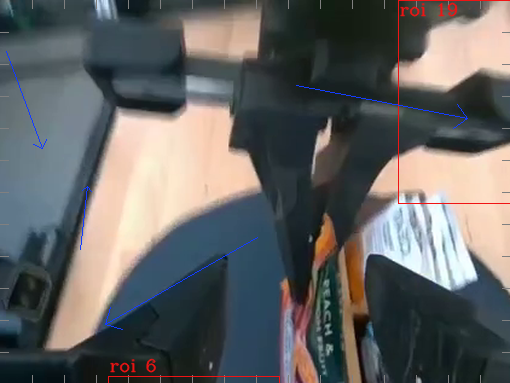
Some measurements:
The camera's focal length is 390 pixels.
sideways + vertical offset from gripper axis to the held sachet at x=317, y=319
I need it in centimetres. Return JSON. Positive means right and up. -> {"right_cm": 1.4, "up_cm": -3.9}
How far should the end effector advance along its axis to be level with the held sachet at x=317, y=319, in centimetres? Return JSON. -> {"estimate_cm": 3.8}
